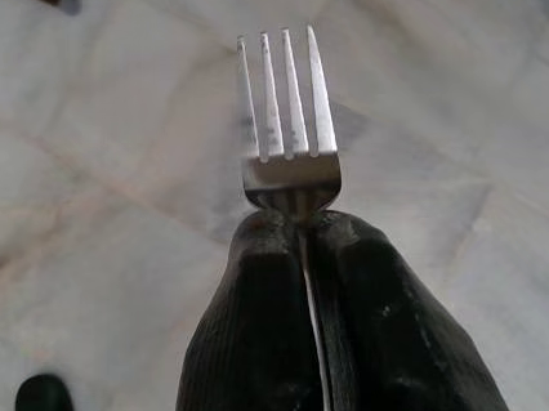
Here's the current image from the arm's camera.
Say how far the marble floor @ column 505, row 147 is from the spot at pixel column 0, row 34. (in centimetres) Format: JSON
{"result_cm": 74.0}
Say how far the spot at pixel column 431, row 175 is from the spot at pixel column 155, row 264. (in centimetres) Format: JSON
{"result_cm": 36.6}
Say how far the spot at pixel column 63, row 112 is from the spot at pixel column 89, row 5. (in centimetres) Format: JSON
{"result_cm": 18.4}
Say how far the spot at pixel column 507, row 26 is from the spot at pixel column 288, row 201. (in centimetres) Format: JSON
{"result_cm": 76.3}
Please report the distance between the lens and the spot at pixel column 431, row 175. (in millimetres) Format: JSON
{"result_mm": 665}
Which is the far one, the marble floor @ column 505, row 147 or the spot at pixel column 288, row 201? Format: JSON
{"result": "marble floor @ column 505, row 147"}
